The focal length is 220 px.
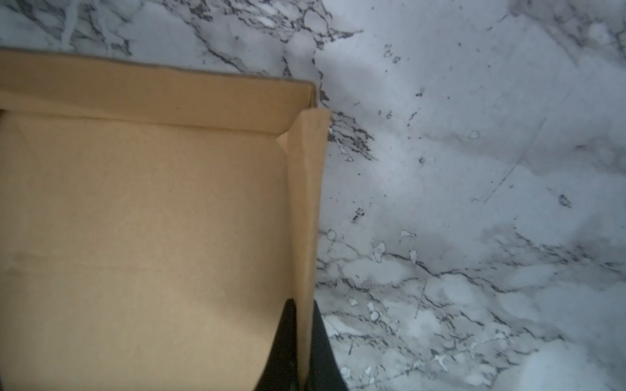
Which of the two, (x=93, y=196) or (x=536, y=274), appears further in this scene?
(x=536, y=274)

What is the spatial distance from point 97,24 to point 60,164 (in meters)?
0.061

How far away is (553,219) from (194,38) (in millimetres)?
207

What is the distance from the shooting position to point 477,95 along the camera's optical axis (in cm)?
11.3

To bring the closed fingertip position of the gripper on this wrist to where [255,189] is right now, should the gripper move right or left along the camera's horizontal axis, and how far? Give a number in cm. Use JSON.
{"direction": "left", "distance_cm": 2.2}

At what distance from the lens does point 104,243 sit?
100 mm

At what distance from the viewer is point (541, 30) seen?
4.47 inches

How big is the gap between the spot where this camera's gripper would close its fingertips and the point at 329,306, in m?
0.026

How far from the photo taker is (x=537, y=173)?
0.119 metres

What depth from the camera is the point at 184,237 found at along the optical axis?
102mm

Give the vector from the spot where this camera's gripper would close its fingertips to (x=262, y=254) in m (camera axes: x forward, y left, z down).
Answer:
(0.011, 0.019, -0.020)

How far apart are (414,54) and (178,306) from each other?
0.163 m

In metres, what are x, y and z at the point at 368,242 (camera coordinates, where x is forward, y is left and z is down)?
(0.114, -0.034, 0.027)

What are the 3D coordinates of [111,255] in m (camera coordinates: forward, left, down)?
(0.100, 0.088, 0.029)

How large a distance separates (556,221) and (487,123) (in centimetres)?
6.5

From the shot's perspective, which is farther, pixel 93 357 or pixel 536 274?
pixel 536 274

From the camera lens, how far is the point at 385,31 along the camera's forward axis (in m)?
0.108

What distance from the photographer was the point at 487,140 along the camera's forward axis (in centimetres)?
11.5

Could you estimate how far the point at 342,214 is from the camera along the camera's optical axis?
11.2 cm

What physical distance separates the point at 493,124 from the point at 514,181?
0.102 feet

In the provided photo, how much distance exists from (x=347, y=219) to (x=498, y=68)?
0.352ft

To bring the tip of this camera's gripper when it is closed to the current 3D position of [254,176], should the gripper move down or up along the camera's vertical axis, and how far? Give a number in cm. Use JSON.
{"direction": "up", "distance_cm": 5.5}

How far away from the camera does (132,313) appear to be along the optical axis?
0.101 m

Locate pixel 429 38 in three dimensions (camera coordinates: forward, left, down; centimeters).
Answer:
(11.0, -6.3, -7.0)

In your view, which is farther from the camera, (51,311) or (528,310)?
(528,310)
